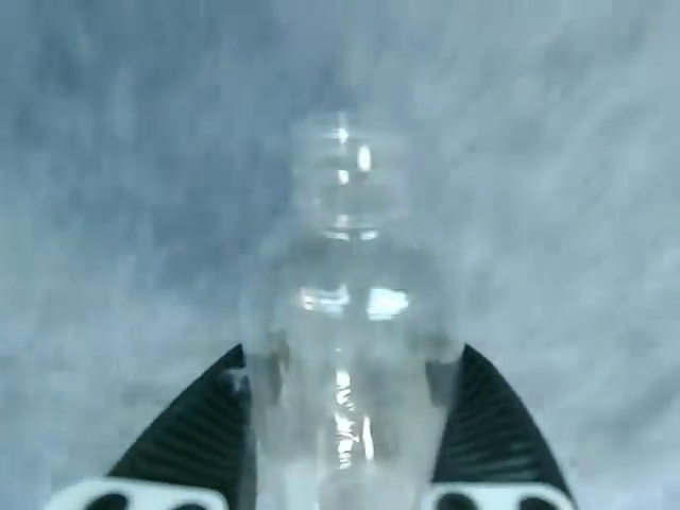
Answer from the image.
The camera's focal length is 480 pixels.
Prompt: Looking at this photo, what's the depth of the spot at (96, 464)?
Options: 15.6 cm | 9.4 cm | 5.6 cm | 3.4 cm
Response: 15.6 cm

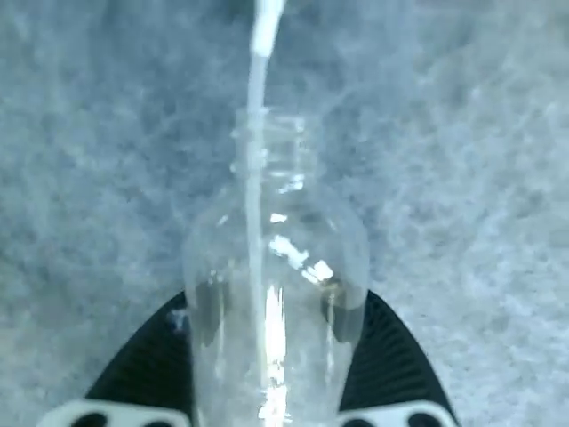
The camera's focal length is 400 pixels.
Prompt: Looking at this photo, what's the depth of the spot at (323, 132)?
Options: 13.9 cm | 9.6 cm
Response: 9.6 cm

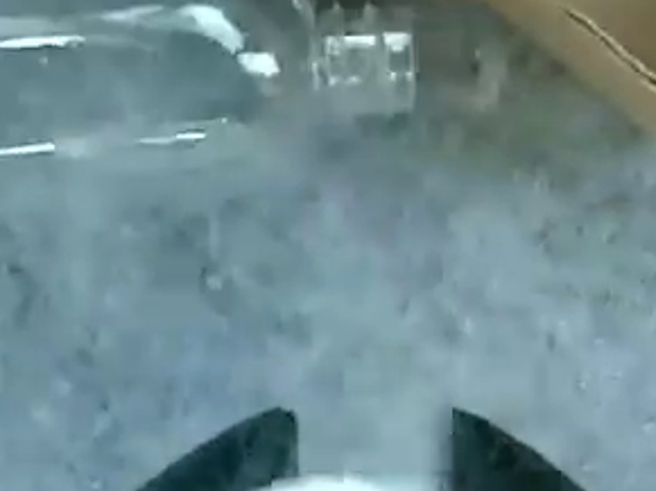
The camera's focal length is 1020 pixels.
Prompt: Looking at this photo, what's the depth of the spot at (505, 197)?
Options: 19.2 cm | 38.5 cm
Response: 19.2 cm

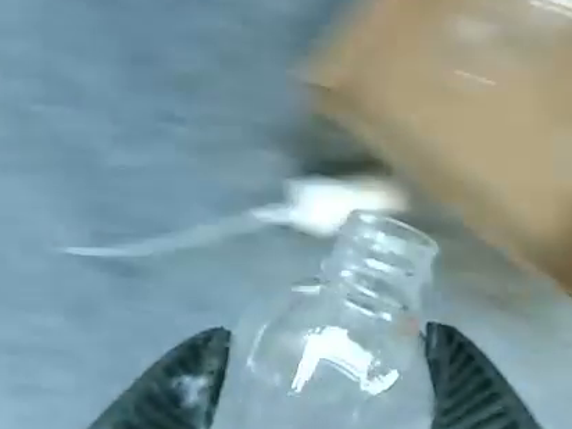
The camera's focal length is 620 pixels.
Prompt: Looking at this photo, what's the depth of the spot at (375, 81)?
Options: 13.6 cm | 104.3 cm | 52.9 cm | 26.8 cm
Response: 26.8 cm

